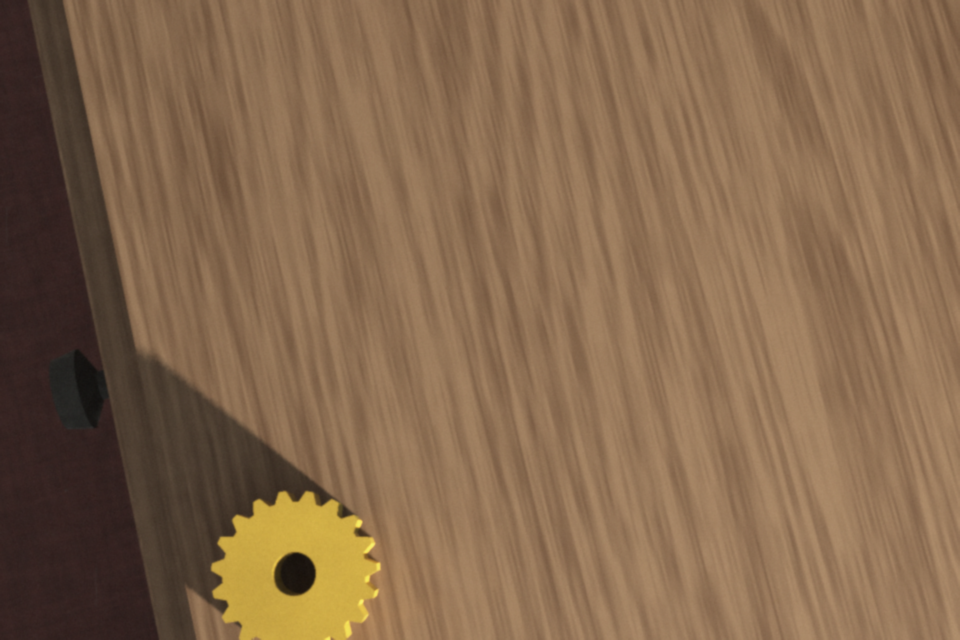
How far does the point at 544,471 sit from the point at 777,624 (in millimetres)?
80

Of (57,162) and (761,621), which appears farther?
(57,162)

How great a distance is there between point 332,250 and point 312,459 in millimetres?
62

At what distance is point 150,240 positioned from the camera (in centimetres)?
45.0

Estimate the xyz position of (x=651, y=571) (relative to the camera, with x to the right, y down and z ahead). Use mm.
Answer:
(50, 73, 440)

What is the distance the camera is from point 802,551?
1.448 ft

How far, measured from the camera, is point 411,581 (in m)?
0.438

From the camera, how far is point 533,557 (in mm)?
439

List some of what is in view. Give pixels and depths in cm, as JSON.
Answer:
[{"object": "gear", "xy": [267, 555], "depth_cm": 41.7}]

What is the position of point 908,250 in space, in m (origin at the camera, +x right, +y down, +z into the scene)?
(0.129, -0.021, 0.455)

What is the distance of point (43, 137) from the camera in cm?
74.0

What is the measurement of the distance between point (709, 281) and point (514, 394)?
6.8 centimetres

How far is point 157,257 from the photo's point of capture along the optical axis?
0.450 metres

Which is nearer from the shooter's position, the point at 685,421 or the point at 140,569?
the point at 685,421

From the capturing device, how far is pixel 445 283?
0.451 metres

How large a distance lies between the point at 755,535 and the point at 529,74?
153 millimetres

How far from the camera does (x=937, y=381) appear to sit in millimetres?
450
